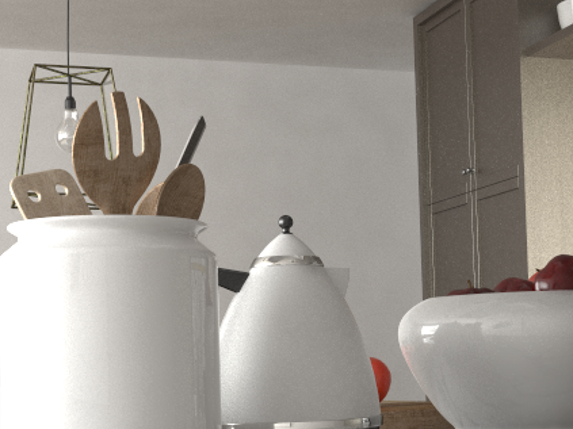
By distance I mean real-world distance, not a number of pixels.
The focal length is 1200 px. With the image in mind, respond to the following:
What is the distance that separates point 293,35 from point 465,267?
1.55m

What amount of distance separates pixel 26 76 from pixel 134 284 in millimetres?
5394

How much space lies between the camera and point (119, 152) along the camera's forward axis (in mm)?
918

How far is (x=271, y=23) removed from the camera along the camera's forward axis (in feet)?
18.8

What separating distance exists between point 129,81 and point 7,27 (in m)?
0.74

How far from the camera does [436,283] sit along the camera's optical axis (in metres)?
5.40

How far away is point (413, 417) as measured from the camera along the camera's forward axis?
1392 mm

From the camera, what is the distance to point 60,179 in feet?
3.49

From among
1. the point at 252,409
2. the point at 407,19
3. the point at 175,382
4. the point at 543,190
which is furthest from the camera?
the point at 407,19

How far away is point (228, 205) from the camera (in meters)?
6.33

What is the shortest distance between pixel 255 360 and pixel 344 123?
551 centimetres

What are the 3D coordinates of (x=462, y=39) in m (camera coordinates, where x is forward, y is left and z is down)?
(5.15, -0.75, -0.75)

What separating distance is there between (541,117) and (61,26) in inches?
93.2

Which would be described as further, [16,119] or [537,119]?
[16,119]

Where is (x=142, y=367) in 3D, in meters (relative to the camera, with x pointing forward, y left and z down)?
(0.91, 0.11, 0.12)

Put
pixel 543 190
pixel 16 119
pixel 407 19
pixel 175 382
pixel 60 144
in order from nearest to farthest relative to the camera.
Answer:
pixel 175 382 < pixel 60 144 < pixel 543 190 < pixel 407 19 < pixel 16 119

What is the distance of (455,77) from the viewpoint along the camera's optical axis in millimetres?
5227

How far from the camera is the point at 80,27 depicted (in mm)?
5757

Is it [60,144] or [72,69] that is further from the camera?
[72,69]

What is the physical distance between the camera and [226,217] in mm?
6325

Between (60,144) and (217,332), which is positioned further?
(60,144)

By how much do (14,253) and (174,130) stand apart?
212 inches

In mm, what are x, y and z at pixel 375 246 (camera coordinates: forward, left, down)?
(6534, -488, 177)
